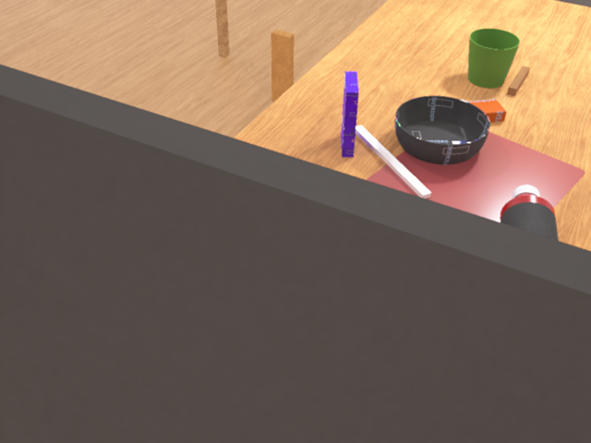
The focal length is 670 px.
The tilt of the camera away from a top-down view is 50 degrees.
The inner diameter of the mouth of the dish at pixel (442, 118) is 12 cm.
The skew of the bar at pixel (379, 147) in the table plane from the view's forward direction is 26 degrees.
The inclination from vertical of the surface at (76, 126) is 0 degrees.
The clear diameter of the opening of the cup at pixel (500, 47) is 7 cm.
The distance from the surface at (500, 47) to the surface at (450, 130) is 21 cm.
